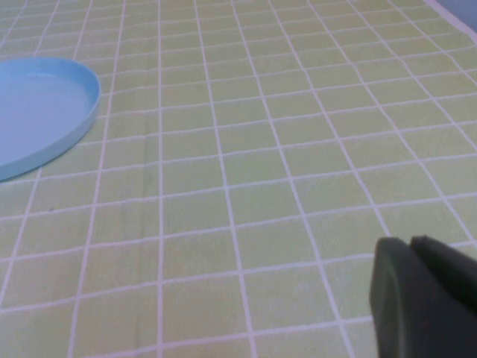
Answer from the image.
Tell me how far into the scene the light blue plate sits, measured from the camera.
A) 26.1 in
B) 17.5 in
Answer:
B
